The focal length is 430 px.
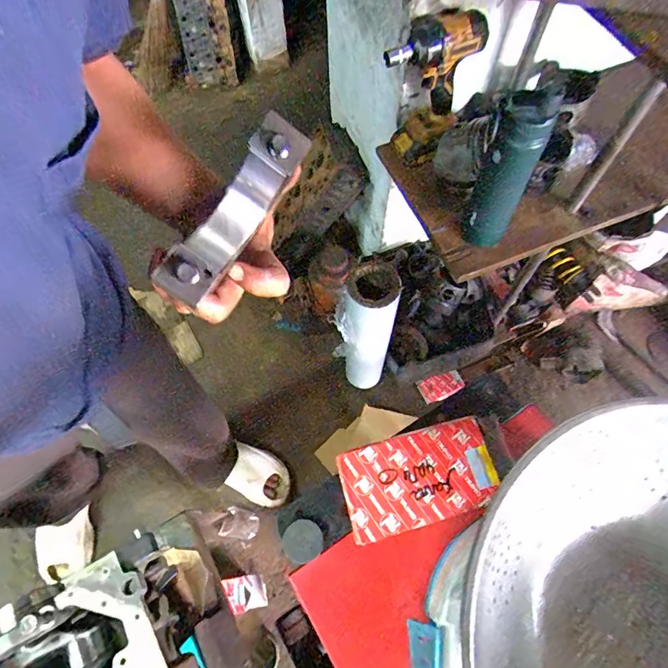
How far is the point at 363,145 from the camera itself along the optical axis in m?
1.008

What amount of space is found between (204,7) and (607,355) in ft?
6.203

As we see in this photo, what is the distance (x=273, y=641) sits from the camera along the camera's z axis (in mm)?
1003

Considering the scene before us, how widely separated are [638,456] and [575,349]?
983 millimetres

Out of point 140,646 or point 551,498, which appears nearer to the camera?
point 551,498

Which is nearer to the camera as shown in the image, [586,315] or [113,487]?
[113,487]

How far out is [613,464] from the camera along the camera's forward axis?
0.366 metres

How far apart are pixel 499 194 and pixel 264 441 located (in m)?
0.922

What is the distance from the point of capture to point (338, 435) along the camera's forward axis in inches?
49.08

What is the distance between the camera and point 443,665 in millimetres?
367

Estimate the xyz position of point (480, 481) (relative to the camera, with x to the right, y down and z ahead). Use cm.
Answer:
(14.9, 15.1, 44.2)

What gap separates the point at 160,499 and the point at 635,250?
1.344 metres

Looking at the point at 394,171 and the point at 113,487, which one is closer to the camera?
the point at 394,171

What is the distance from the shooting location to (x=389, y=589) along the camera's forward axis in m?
0.432

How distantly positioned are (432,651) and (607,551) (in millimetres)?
179

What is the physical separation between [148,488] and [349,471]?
0.887m

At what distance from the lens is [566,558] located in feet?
1.265

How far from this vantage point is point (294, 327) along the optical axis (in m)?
1.311

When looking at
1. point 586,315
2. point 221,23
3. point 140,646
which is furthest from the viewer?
point 221,23

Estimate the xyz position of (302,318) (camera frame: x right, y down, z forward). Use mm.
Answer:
(-93, -45, 1288)

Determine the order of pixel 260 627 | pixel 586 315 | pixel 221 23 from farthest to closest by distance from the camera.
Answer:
pixel 221 23, pixel 586 315, pixel 260 627

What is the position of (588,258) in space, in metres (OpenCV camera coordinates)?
(0.656, -0.194, 1.114)

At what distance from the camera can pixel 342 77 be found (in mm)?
1015
